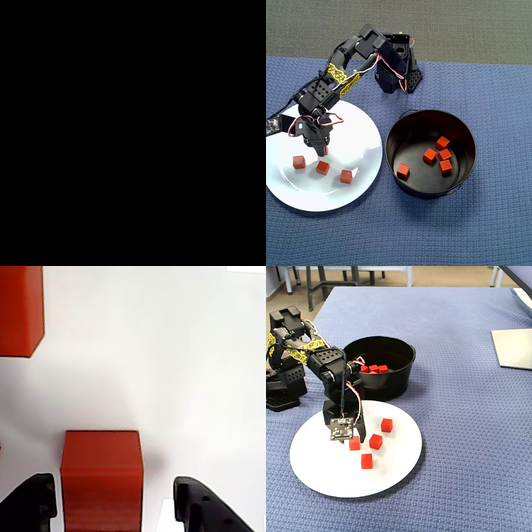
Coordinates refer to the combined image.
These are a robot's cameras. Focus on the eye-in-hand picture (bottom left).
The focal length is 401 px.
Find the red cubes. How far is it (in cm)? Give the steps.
Pixel: (101, 480)
Opposite edges: (61, 482), (143, 482)
Apparent size = 143 - 61 = 82 px
Physical size ≈ 1.9 cm
Distance from the camera = focal length · physical size / apparent size = 401 · 1.9 / 82 = 9.3 cm
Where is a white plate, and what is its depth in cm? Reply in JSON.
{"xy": [201, 345], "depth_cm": 9.8}
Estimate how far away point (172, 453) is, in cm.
11.0
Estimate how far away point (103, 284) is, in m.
0.092
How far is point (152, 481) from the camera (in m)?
0.113
